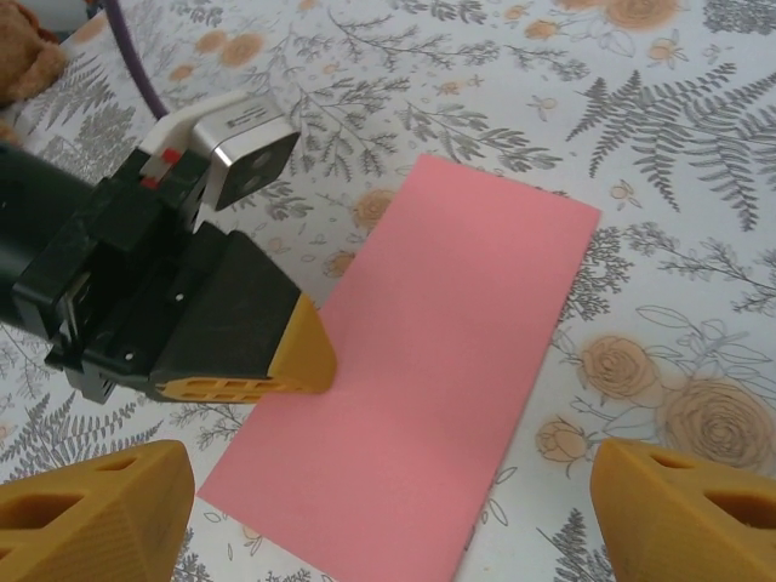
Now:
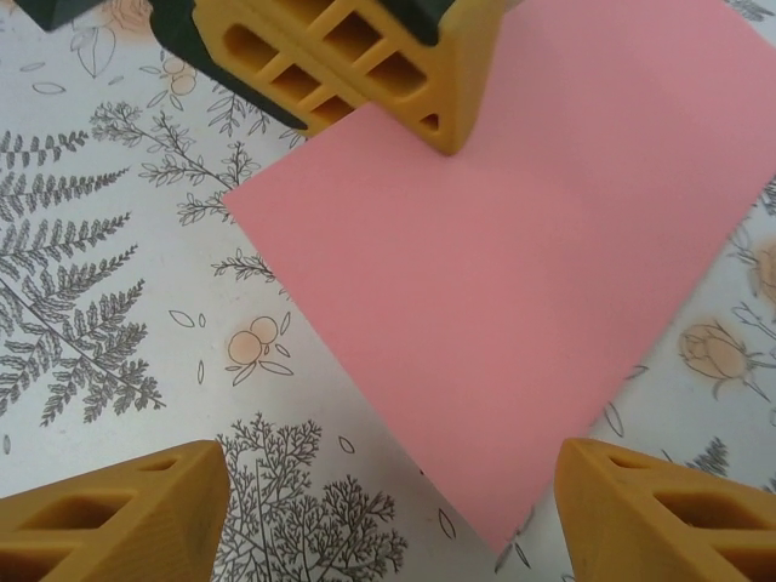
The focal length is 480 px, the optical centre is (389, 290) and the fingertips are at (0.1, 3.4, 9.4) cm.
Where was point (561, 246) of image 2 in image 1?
[417, 410]
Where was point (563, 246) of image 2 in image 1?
[418, 409]
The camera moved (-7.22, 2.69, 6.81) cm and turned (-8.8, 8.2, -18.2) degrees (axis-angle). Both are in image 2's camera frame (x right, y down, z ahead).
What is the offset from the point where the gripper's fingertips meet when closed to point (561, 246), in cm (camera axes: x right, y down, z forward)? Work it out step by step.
Same point in image 1: (417, 410)
Lens distortion: small
Without the rotation = (417, 410) rotated by (8.8, -8.2, 18.2) degrees = (323, 328)
Shift in x = 323 - 561 = -238 px
Pixels from centre = 323 - 389 = -66 px
Depth = (focal length * move right - pixels from centre * move ahead) / shift = (480 * (-7.22) - (-66) * 6.81) / (-238) = (-3465.6 - (-449.46)) / (-238) = -3016.14 / (-238) = 12.7 cm
Right of the camera = (x - centre x) * depth / focal length = (561 - 389) * 12.7 / 480 = 4.6 cm
Down from the camera = (y - centre y) * depth / focal length = (246 - 290) * 12.7 / 480 = -1.2 cm
From the fingertips = (right, down, depth) - fingertips = (4.6, -1.2, 12.7) - (0.1, 3.4, 9.4) = (4.5, -4.6, 3.3) cm
Between the fingers? no
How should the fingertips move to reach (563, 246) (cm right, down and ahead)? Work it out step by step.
Same point in image 1: (418, 409)
Lens distortion: small
Without the rotation = (418, 409) rotated by (8.8, -8.2, 18.2) degrees = (324, 327)
Shift in x = 324 - 563 = -239 px
Pixels from centre = 324 - 389 = -65 px
Depth = (focal length * move right - pixels from centre * move ahead) / shift = (480 * (-7.22) - (-65) * 6.81) / (-239) = (-3465.6 - (-442.65)) / (-239) = -3022.95 / (-239) = 12.6 cm
Right of the camera = (x - centre x) * depth / focal length = (563 - 389) * 12.6 / 480 = 4.6 cm
Down from the camera = (y - centre y) * depth / focal length = (246 - 290) * 12.6 / 480 = -1.2 cm
From the fingertips = (right, down, depth) - fingertips = (4.6, -1.2, 12.6) - (0.1, 3.4, 9.4) = (4.5, -4.6, 3.2) cm
Between the fingers? no
